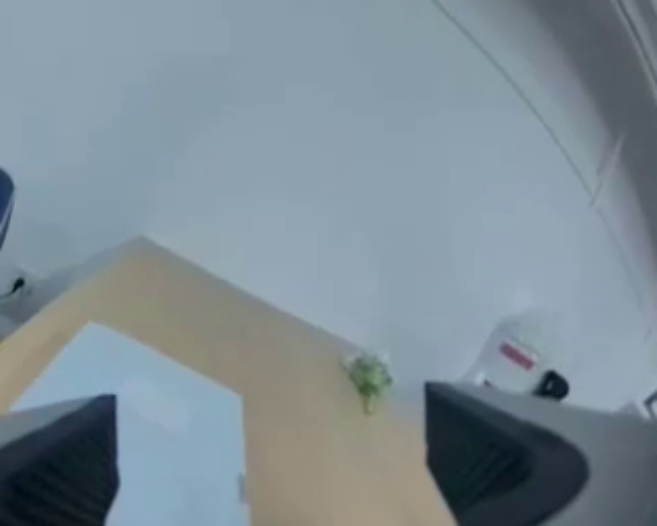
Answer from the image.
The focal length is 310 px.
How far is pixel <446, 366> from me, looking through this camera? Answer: 1.58 m
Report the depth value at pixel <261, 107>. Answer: 0.96 m
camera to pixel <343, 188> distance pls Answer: 1.13 m
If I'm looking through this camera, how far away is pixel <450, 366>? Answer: 1.59 m
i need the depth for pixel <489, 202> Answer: 1.41 m
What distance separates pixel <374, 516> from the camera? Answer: 0.44 m
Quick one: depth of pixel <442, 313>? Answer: 1.46 m
